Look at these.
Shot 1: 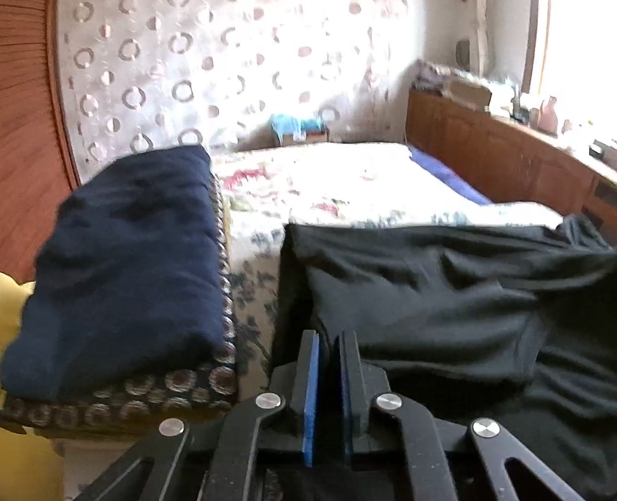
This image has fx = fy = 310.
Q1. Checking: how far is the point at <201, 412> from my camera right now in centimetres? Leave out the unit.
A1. 13.9

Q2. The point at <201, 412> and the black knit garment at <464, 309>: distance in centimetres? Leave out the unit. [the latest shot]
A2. 18.9

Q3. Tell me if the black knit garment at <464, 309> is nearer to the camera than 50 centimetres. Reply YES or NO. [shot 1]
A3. YES

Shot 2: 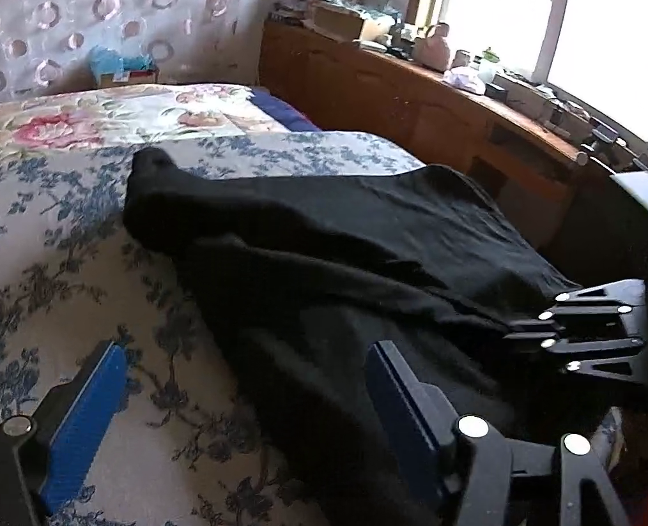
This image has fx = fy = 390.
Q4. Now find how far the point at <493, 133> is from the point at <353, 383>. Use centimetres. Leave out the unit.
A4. 138.4

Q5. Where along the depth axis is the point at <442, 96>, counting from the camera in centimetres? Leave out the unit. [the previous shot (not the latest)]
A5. 171.1

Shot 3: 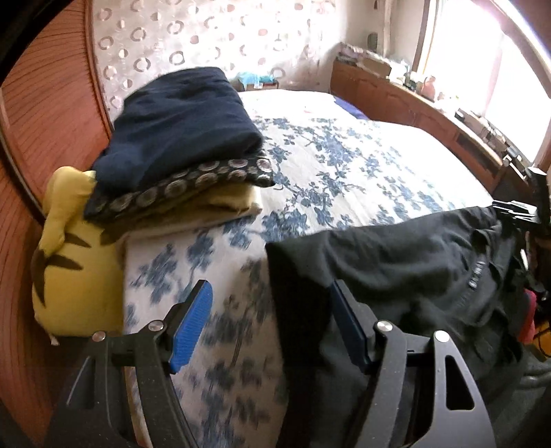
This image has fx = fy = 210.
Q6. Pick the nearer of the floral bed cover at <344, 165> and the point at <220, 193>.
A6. point at <220, 193>

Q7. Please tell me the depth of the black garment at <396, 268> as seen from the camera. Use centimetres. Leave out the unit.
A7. 14.9

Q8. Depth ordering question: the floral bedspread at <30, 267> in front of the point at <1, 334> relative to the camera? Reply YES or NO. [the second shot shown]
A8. NO

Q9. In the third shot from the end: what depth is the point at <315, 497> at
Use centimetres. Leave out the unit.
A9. 12.9

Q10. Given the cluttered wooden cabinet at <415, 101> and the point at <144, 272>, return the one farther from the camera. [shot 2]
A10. cluttered wooden cabinet at <415, 101>

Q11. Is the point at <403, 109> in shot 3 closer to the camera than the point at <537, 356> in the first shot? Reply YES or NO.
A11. NO

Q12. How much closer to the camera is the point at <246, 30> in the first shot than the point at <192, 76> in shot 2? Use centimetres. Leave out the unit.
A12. 39.6

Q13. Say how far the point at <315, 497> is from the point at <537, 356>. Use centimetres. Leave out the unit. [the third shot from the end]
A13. 19.7

